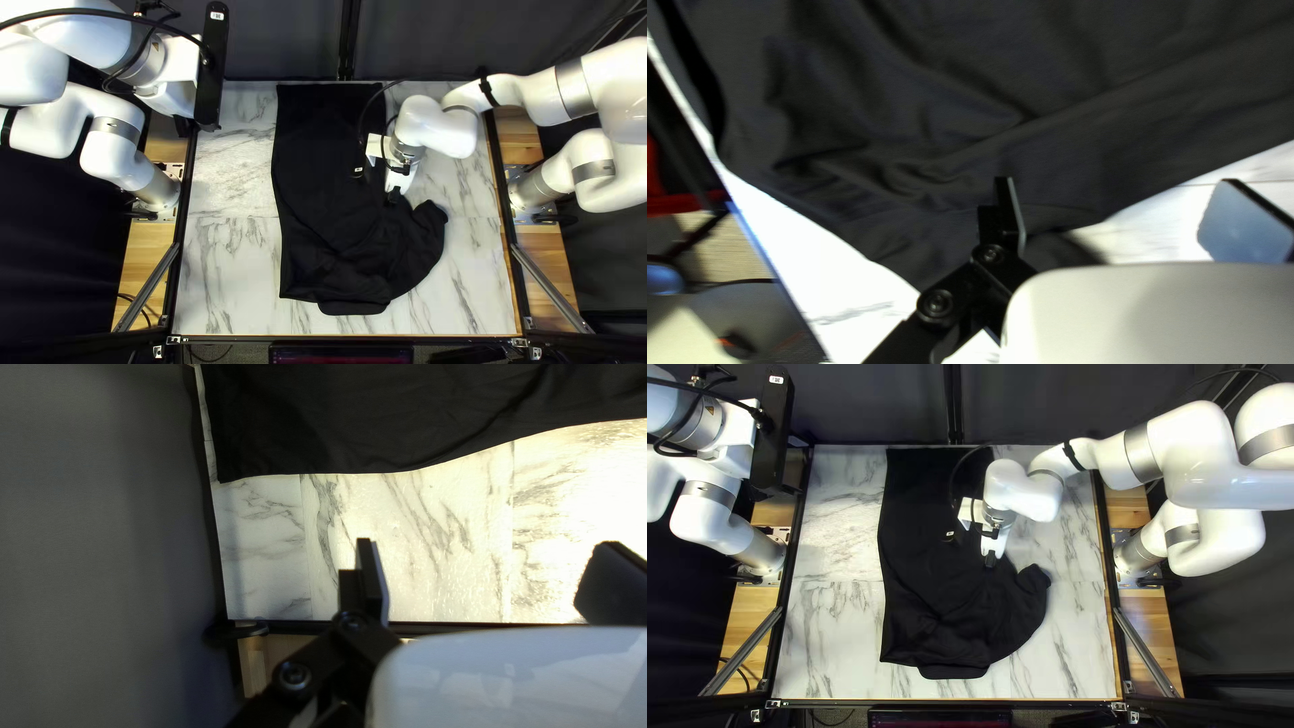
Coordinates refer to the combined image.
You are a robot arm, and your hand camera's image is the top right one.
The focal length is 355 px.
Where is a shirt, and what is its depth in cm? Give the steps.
Pixel: (950, 101)
Edges: (719, 145), (1275, 145)
Span in pixels = 1275 - 719 = 556 px
True span ≈ 37.5 cm
Depth = focal length × true span / span in pixels = 355 × 37.5 / 556 = 23.9 cm
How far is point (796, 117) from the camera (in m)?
0.26
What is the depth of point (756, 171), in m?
0.27
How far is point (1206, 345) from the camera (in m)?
0.06
